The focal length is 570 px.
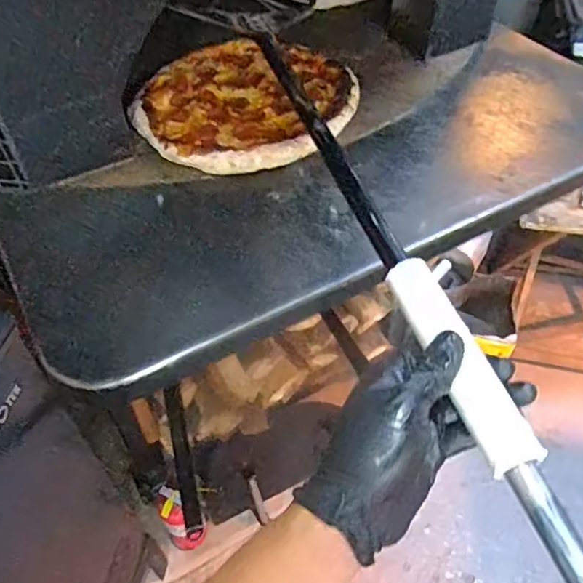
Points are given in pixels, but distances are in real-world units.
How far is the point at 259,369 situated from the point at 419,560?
28.56 inches

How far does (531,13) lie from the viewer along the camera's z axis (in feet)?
4.734

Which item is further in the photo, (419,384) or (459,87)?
(459,87)

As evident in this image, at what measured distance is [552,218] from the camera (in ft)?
4.390

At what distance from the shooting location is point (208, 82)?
79.1 centimetres

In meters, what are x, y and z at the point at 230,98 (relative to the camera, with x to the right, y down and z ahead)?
(-0.083, -0.261, 0.765)

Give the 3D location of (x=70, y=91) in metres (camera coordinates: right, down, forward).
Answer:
(-0.242, -0.219, 0.618)

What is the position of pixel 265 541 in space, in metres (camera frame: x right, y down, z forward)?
(-0.015, 0.143, 0.323)

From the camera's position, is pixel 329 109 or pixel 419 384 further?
pixel 329 109

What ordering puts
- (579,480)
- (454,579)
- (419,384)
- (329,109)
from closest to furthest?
(419,384) < (329,109) < (454,579) < (579,480)

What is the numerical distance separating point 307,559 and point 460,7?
2.599 feet

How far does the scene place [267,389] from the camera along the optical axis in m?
1.327

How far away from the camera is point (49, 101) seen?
2.003 feet

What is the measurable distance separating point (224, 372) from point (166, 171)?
0.508 m

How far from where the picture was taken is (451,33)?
0.841 m

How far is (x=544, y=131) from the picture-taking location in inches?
28.94

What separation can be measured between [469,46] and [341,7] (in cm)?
25.5

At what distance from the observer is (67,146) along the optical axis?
65.1cm

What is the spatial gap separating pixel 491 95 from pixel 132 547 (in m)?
1.119

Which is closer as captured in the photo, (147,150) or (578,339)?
(147,150)

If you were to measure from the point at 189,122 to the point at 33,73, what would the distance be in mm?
199

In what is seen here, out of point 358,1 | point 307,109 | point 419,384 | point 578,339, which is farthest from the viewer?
point 578,339

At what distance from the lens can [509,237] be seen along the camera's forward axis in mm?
1970
